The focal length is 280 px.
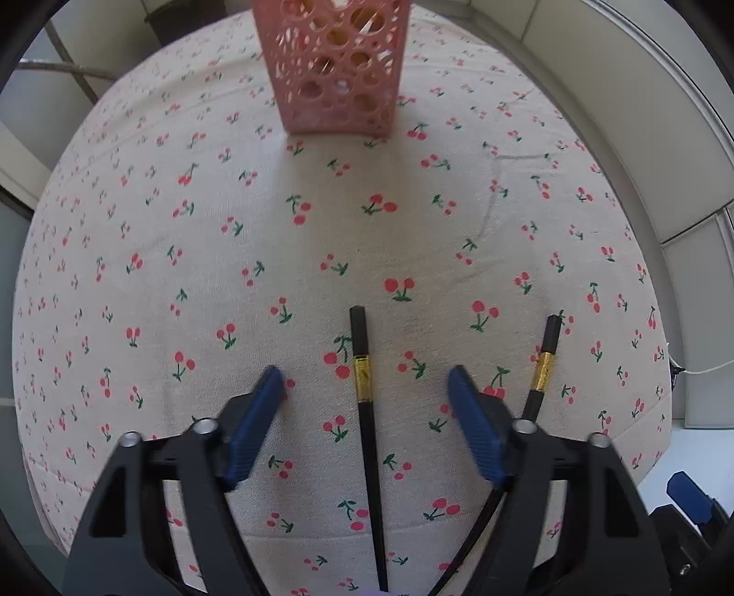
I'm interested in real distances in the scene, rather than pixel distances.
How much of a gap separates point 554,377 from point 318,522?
0.14 m

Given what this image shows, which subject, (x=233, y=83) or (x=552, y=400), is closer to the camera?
(x=552, y=400)

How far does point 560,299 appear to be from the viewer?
0.429 ft

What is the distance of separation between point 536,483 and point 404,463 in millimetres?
71

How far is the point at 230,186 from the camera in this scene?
0.14 meters

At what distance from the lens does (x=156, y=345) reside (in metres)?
0.12

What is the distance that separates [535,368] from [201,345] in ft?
0.55

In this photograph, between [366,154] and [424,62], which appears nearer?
[366,154]

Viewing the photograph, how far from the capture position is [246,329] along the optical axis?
124 millimetres

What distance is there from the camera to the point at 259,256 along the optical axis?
0.13 metres

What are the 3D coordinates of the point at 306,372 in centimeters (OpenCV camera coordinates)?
(-2.6, 3.2, 12.0)

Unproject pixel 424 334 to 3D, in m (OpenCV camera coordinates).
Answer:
(0.026, 0.016, 0.125)

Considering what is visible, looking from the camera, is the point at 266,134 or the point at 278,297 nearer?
the point at 278,297

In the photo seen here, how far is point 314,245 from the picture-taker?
0.13 meters

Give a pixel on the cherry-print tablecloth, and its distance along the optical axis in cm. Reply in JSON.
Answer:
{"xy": [184, 275], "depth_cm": 12.9}

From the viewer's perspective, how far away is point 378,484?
0.347 feet

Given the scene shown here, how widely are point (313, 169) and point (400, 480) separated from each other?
0.17m

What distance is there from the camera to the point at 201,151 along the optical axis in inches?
5.87

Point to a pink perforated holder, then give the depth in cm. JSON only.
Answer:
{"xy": [335, 69], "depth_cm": 10.4}
